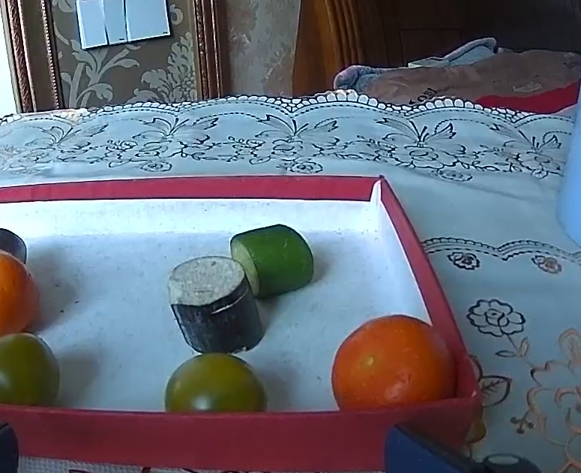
The camera sees the surface at (290, 434) at a depth of 16.2 centimetres.
The camera sees the surface at (567, 230) at a depth of 35.2 centimetres.
The camera sees the surface at (46, 304) at a depth of 26.5 centimetres.
Comparing the surface at (390, 43) with the shallow red-rimmed tray located at (218, 438), the object at greater depth is the surface at (390, 43).
Given the surface at (386, 399) and the surface at (79, 23), the farther one from the lens is the surface at (79, 23).
